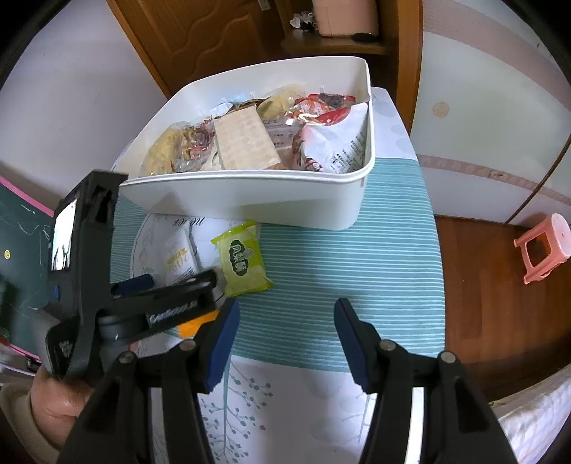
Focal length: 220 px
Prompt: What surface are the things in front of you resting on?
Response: They are on a table covered with a teal striped and white cloth.

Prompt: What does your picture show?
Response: It shows my black gripper over a table with a white bin of packaged goods and a green packet lying in front of it.

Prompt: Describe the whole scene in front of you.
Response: A white bin full of assorted packets and wrapped items stands on a table with a teal striped cloth. A green packet and a few other small items lie on the cloth in front of it, near my black gripper. Wooden furniture and a small pink stool are visible in the background.

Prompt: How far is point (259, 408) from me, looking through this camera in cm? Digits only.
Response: 15.2

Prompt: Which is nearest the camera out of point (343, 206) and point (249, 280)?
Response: point (343, 206)

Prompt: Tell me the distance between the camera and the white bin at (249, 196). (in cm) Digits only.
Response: 17.4

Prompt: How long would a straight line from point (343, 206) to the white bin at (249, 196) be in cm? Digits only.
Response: 7.5

